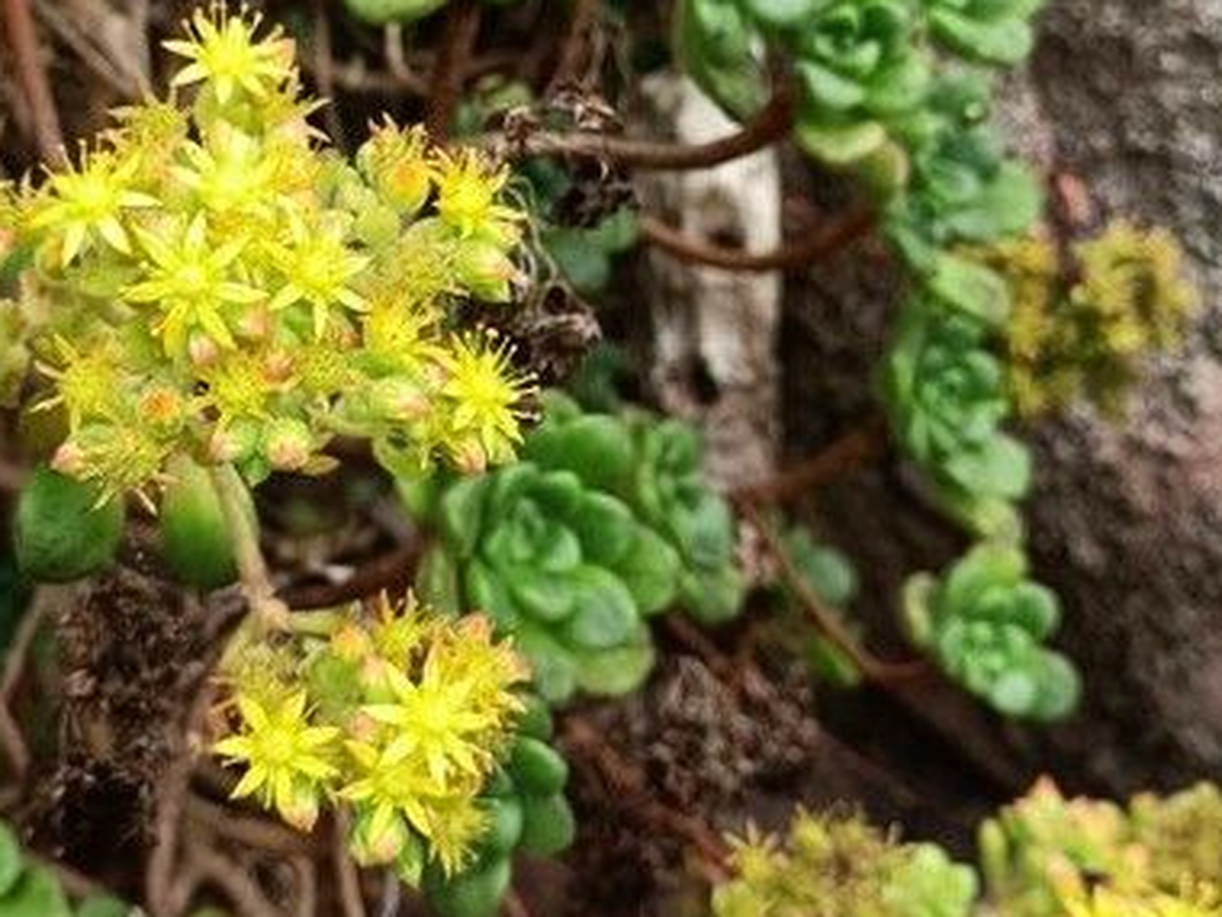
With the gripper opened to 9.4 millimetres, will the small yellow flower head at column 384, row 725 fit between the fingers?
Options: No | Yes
No
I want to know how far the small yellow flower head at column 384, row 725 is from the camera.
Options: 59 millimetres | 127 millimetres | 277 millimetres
277 millimetres
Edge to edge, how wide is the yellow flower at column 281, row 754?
12 millimetres
